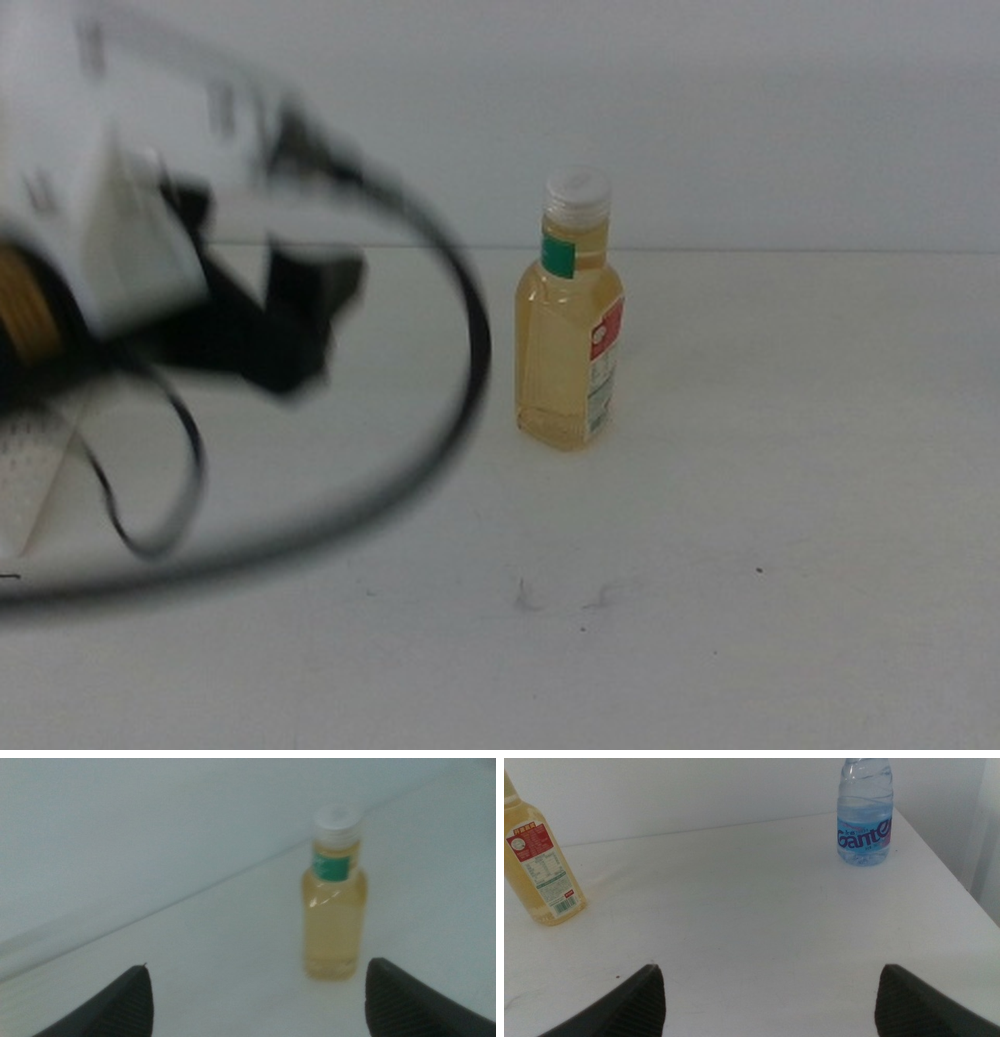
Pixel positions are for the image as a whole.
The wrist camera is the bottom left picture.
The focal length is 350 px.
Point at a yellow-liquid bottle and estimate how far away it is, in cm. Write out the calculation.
Pixel: (333, 901)
Edge pixels: (301, 893), (367, 893)
Span in the image = 367 - 301 = 66 px
True span ≈ 6.1 cm
Distance = focal length * true span / span in the image = 350 * 6.1 / 66 = 32.3 cm
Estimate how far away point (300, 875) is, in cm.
54.4
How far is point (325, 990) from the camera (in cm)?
39.8
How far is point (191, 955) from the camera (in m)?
0.459
